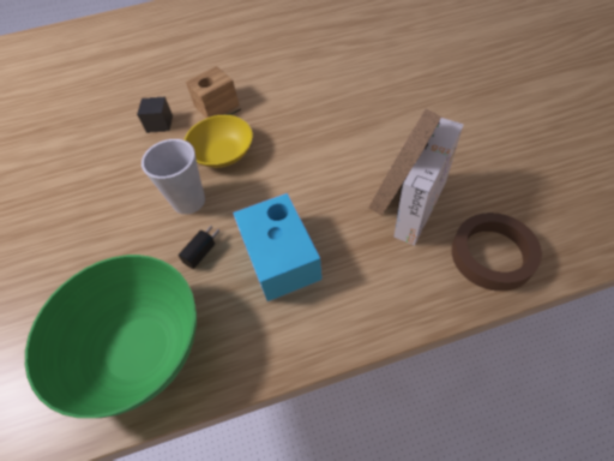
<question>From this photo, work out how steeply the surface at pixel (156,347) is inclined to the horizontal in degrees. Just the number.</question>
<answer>0</answer>
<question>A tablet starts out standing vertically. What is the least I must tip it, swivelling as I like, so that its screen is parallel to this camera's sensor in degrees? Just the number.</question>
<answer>56</answer>
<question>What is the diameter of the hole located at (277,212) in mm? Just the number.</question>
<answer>29</answer>
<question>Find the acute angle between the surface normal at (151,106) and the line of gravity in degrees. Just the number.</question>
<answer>0</answer>
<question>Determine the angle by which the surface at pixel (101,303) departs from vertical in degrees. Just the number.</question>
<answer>39</answer>
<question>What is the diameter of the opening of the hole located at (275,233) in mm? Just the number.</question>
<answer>20</answer>
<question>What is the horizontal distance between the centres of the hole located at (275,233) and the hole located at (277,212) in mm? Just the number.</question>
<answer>33</answer>
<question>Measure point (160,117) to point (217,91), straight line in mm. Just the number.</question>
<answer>106</answer>
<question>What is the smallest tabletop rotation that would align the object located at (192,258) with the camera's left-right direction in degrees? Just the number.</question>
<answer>57</answer>
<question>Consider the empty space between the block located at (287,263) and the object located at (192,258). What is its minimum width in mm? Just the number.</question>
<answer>29</answer>
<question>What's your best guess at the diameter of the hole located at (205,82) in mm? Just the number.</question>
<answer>27</answer>
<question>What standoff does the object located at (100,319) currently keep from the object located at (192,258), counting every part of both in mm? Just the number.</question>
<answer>41</answer>
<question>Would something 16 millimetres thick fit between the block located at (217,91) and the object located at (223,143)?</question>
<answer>yep</answer>
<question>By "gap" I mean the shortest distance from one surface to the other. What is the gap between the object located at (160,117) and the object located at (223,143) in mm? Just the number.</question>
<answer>61</answer>
